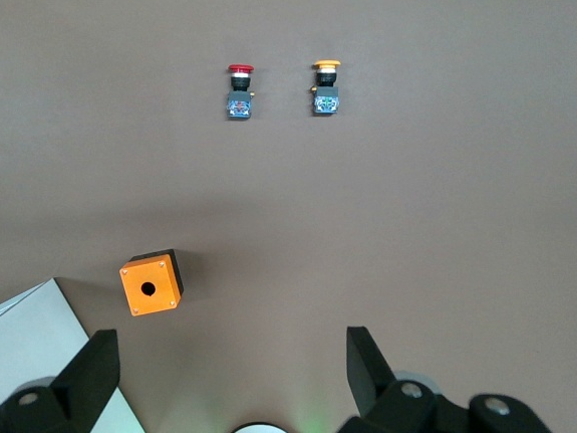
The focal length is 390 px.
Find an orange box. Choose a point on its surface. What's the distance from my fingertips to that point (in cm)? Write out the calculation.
Where the fingertips would meet: at (232, 335), depth ≈ 16.4 cm
Orange box: at (152, 282), depth ≈ 58.6 cm
Ahead = object depth - fingertip depth = 58.6 - 16.4 = 42.2 cm
Right of the fingertips ≈ -15.0 cm
Down from the fingertips ≈ 7.5 cm
Distance = sqrt(ahead^2 + right^2 + down^2) = sqrt(42.2^2 + (-15.0)^2 + 7.5^2) = 45.4 cm
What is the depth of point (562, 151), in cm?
61.4
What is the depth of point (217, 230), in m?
0.638
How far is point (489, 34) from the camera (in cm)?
58.6
